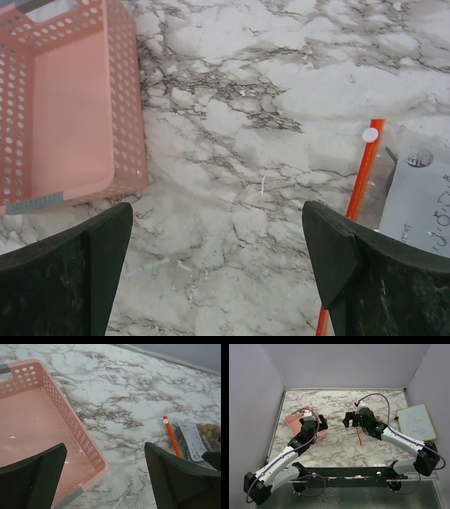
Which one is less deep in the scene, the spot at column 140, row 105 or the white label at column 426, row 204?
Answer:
The white label at column 426, row 204
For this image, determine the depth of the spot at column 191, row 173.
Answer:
0.364m
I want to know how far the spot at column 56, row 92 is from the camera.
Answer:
0.460m
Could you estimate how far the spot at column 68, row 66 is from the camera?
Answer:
0.464m
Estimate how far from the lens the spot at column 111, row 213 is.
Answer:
0.124m
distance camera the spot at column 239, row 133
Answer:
0.358m
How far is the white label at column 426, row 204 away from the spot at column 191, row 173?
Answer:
0.245m
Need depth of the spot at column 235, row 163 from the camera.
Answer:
0.350m
